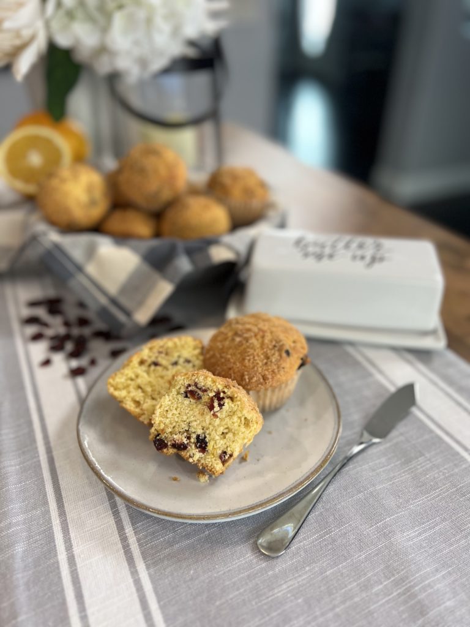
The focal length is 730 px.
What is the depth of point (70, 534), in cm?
45.3
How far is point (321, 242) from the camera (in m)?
0.633
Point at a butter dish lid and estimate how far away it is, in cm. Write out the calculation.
Location: (347, 255)
Edges: (255, 247), (439, 264)
Apparent span = sqrt((439 - 255)^2 + (264 - 247)^2) = 185 px
True span ≈ 15.6 cm
Distance from the camera = focal length * true span / apparent span = 730 * 15.6 / 185 = 61.6 cm
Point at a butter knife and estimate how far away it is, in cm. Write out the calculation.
Location: (369, 437)
Edges: (262, 552), (415, 384)
Apparent span = sqrt((415 - 262)^2 + (552 - 384)^2) = 227 px
True span ≈ 15.1 cm
Distance from the camera = focal length * true span / apparent span = 730 * 15.1 / 227 = 48.6 cm
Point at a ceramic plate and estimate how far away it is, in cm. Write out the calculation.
Location: (240, 484)
Edges: (86, 461), (335, 447)
Apparent span = sqrt((335 - 86)^2 + (461 - 447)^2) = 249 px
True span ≈ 16.3 cm
Distance from the camera = focal length * true span / apparent span = 730 * 16.3 / 249 = 47.8 cm
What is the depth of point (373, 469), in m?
0.499
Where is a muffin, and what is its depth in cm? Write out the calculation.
Location: (205, 420)
Edges: (152, 417), (261, 424)
Apparent span = sqrt((261 - 152)^2 + (424 - 417)^2) = 109 px
True span ≈ 7.0 cm
Distance from the camera = focal length * true span / apparent span = 730 * 7.0 / 109 = 46.9 cm
